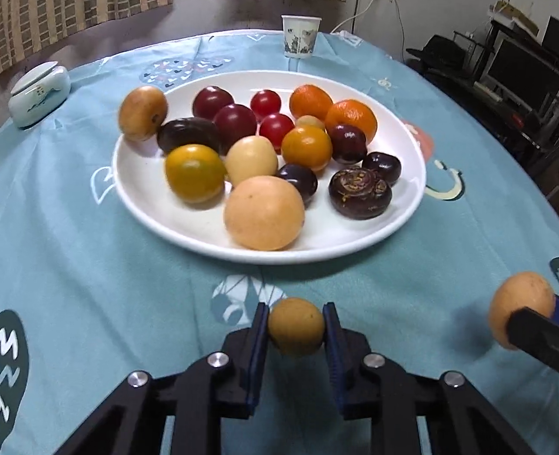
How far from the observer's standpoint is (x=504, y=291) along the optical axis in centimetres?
9.2

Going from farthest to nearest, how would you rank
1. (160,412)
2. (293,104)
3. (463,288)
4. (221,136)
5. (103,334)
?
(293,104) > (221,136) > (463,288) > (103,334) > (160,412)

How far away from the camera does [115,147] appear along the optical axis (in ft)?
0.574

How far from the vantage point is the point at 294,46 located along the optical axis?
40.4cm

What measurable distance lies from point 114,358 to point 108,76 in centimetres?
50.2

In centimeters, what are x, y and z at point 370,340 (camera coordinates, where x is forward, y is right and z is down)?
(13.6, 5.1, 6.4)

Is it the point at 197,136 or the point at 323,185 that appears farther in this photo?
the point at 323,185

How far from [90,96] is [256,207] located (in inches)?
16.28

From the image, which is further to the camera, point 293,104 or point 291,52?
point 291,52

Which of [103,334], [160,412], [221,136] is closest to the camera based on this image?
[160,412]

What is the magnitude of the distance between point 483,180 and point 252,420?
0.308m

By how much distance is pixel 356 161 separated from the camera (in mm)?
199

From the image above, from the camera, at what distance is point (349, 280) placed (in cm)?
16.0

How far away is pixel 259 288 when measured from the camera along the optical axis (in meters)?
0.154

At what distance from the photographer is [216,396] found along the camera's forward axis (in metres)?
0.066

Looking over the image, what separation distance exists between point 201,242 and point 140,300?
6.0 cm

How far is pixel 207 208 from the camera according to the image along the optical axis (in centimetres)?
18.1

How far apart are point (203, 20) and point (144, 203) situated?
41.16 inches

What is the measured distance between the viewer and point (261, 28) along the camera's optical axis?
0.882 metres

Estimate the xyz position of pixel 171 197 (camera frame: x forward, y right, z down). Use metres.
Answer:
(0.183, -0.079, -0.022)

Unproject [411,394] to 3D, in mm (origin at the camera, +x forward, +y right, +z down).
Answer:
(57, 36, 46)

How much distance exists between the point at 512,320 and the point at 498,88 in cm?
154.5

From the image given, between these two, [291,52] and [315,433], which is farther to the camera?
[291,52]
